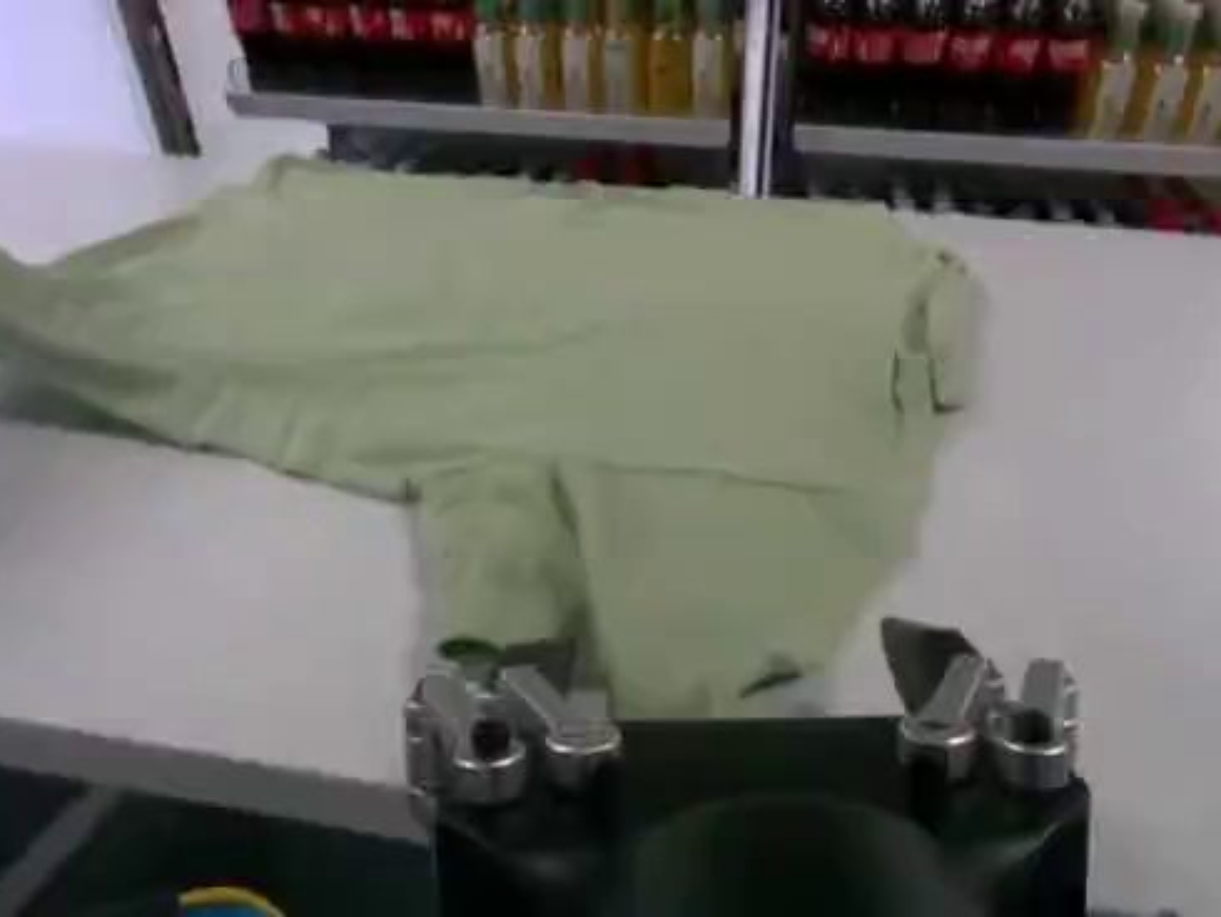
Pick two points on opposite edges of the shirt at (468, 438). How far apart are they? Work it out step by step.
Real size ≈ 40.4 cm
Edge pixels: (40, 405), (932, 475)
Size in pixels = √((932 − 40)² + (475 − 405)²) = 895 px
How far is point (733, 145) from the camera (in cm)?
127.4
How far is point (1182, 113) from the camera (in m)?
1.244
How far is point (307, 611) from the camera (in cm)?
26.8
